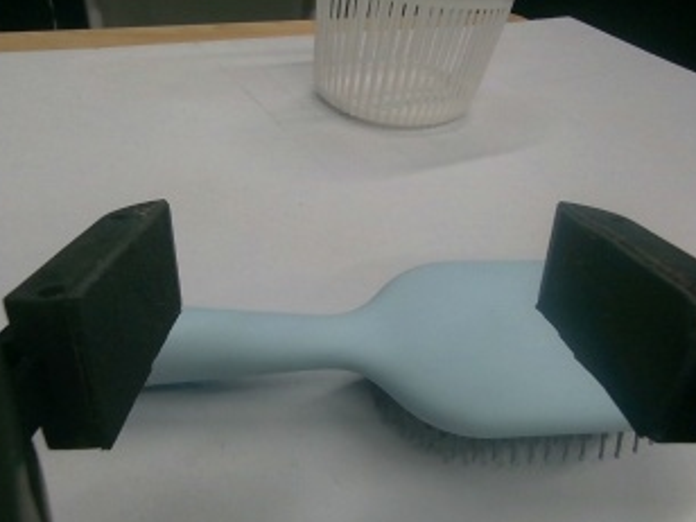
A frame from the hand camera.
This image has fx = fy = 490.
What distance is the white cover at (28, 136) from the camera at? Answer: I'd estimate 267 millimetres.
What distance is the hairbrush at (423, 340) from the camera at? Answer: I'd estimate 161 millimetres.
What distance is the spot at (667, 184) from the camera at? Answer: I'd estimate 352 millimetres.
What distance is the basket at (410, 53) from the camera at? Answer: I'd estimate 308 millimetres.
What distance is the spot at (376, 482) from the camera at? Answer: I'd estimate 156 millimetres.
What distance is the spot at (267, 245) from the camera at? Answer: I'd estimate 233 millimetres.
